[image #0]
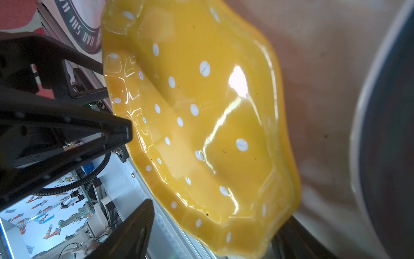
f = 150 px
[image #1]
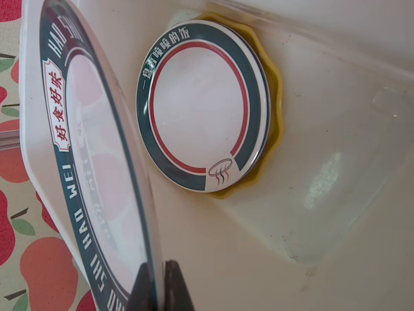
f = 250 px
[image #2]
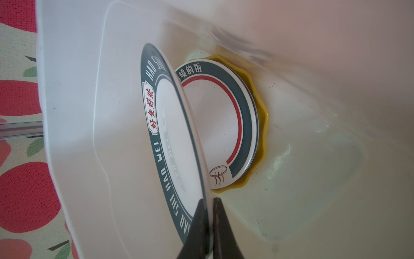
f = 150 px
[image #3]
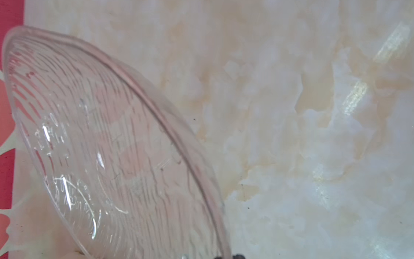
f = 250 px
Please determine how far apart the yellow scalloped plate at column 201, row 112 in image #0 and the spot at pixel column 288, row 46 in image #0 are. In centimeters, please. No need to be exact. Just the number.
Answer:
6
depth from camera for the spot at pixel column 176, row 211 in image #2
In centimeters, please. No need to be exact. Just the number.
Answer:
18
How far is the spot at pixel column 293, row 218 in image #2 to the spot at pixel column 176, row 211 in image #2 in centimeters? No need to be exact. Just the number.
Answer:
15
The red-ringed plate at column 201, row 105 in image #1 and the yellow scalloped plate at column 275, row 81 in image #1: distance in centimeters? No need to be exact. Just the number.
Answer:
9
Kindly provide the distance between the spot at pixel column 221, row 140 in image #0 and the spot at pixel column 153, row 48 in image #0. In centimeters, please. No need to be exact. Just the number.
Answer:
8
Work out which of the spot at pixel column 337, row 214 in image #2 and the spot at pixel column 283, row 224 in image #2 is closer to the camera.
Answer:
spot at pixel column 337, row 214 in image #2
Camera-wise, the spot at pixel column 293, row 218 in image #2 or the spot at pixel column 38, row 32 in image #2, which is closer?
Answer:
spot at pixel column 38, row 32 in image #2
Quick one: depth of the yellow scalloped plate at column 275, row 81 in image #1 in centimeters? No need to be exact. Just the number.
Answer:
24
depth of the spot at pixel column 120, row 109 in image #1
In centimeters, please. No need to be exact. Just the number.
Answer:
8
